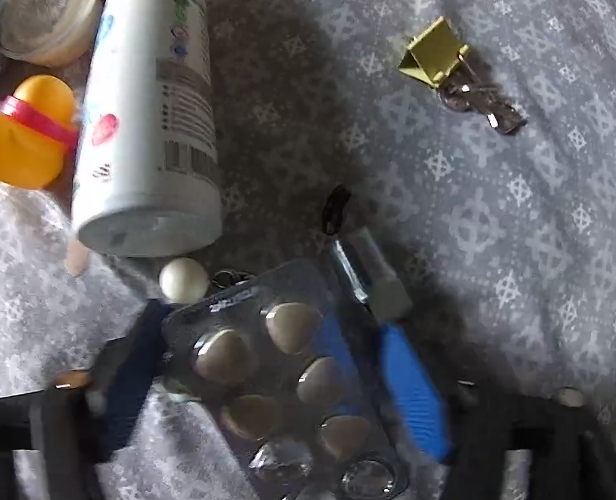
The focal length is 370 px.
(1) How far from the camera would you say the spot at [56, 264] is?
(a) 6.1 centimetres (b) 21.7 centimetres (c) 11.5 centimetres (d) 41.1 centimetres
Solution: (c) 11.5 centimetres
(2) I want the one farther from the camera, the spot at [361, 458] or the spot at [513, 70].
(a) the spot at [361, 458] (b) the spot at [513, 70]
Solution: (b) the spot at [513, 70]
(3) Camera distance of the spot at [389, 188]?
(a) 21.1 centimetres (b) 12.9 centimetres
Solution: (b) 12.9 centimetres
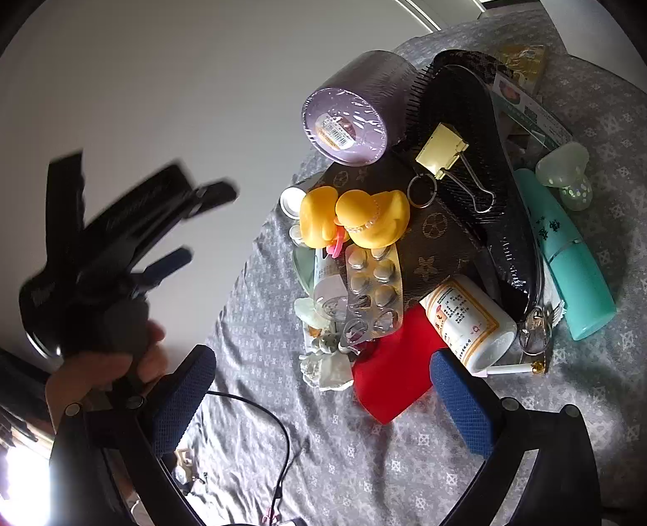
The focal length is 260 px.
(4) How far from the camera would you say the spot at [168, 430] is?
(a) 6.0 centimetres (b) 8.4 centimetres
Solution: (a) 6.0 centimetres
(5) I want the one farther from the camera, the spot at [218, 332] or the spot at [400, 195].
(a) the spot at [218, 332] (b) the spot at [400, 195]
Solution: (a) the spot at [218, 332]
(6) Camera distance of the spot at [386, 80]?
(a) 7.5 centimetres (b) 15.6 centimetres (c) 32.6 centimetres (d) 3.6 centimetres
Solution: (b) 15.6 centimetres
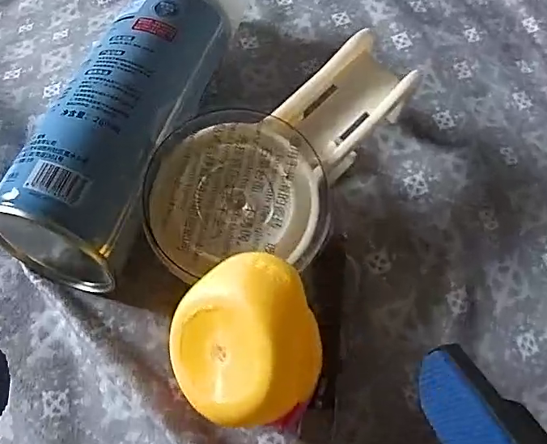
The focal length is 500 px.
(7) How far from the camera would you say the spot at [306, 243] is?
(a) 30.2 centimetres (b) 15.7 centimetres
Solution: (b) 15.7 centimetres
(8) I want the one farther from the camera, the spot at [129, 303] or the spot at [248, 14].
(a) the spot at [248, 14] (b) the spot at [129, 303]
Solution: (a) the spot at [248, 14]
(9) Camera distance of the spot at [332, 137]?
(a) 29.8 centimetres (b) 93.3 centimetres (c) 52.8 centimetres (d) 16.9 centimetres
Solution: (d) 16.9 centimetres
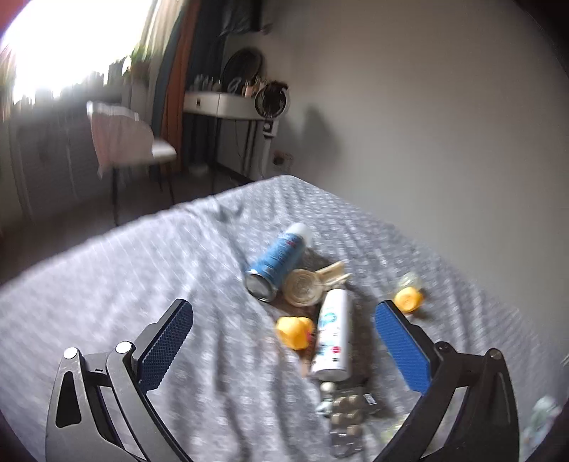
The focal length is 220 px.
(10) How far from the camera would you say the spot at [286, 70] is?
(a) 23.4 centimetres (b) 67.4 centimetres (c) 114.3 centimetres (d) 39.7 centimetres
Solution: (c) 114.3 centimetres
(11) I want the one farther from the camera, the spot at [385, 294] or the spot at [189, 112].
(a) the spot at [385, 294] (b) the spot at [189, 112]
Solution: (b) the spot at [189, 112]
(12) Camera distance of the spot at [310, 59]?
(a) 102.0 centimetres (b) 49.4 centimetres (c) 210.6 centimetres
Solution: (a) 102.0 centimetres
